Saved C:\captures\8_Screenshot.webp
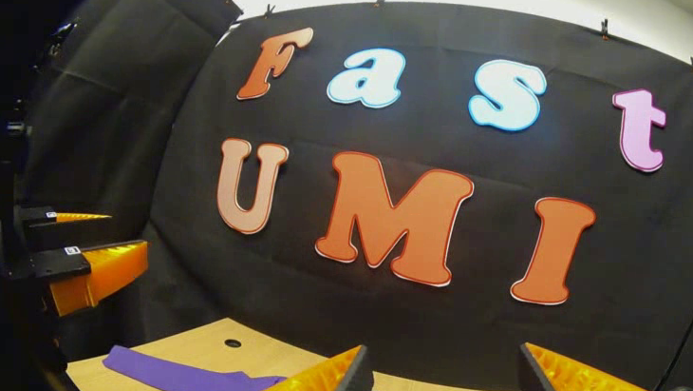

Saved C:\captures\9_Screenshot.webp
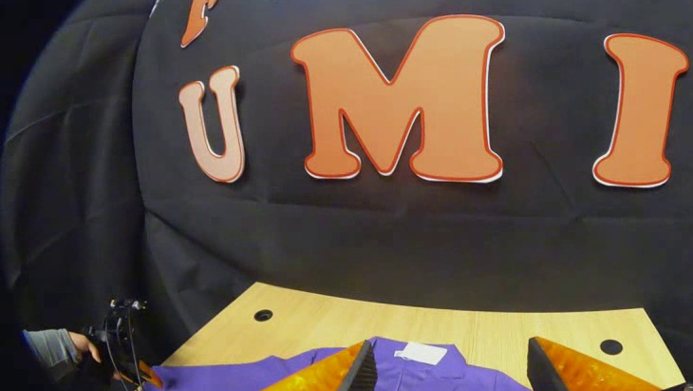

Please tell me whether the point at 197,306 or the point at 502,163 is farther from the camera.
The point at 197,306, it's more distant.

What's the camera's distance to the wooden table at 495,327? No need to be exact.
Approximately 56 centimeters.

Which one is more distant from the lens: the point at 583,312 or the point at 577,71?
It's the point at 583,312.

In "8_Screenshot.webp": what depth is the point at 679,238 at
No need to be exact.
Its depth is about 43 centimeters.

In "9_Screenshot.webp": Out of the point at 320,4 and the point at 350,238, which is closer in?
The point at 320,4, by the look of it.

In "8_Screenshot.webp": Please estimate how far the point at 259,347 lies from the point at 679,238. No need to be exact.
Close to 132 centimeters.

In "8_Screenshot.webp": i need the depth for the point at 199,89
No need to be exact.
It's 100 centimeters away.

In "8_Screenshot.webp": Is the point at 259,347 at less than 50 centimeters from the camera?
no

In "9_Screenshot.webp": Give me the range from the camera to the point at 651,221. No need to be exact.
Estimated at 34 centimeters.

